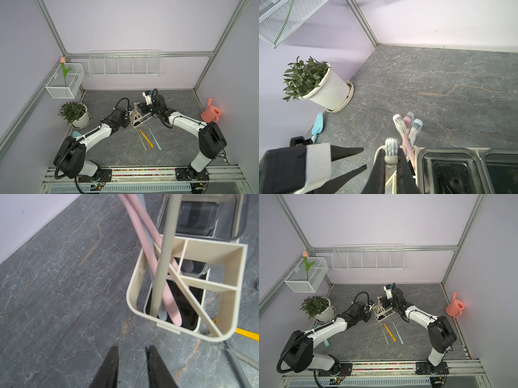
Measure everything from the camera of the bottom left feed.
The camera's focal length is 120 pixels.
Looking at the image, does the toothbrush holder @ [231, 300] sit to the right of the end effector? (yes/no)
yes
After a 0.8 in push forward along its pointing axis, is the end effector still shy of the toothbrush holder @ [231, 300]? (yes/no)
no
